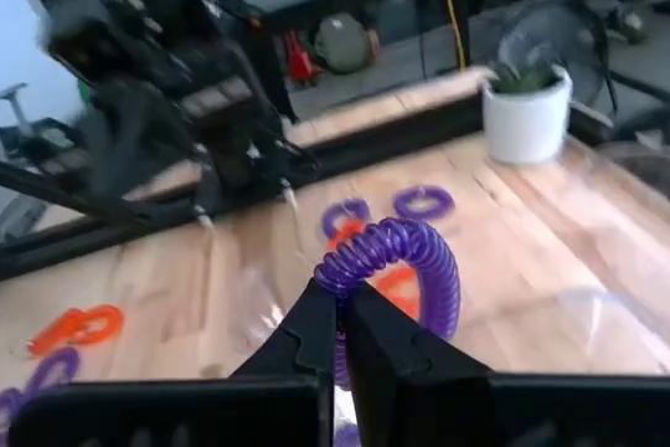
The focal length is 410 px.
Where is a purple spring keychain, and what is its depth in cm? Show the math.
Pixel: (433, 193)
Edges: (393, 202), (453, 202)
Span in pixels = 453 - 393 = 60 px
Physical span ≈ 5.9 cm
Depth = focal length · physical span / span in pixels = 410 · 5.9 / 60 = 40.3 cm
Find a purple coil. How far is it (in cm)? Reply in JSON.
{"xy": [393, 240], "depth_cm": 10.1}
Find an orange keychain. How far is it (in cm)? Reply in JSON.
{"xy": [68, 329], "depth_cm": 40.5}
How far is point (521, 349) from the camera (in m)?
0.265
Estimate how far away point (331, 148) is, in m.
0.534
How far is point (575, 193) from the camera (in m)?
0.362
